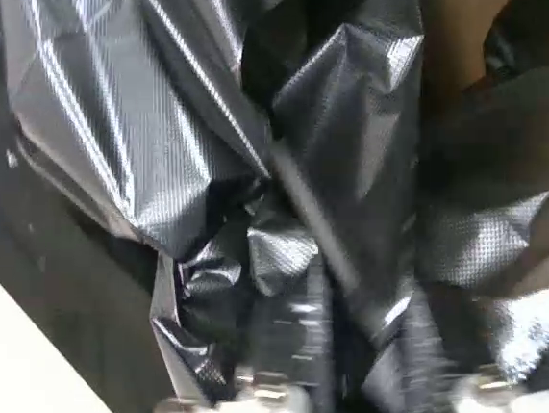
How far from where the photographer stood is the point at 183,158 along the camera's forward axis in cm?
12.0

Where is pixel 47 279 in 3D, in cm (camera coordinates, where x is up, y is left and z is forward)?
(-2.7, 11.1, 24.1)

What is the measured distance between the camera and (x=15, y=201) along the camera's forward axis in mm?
225

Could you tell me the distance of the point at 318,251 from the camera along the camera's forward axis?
0.13 m

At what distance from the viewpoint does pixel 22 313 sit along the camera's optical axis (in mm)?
247

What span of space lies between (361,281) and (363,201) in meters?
0.02

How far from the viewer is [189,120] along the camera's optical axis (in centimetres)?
12.1

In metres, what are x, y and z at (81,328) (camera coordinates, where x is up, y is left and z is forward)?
(-0.048, 0.099, 0.250)

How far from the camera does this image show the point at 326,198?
126 mm

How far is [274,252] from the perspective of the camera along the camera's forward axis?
13.0cm

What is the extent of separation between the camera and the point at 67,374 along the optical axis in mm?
263

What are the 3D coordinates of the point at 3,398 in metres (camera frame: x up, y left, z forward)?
(-0.075, 0.141, 0.254)

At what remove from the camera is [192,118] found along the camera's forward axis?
121 millimetres
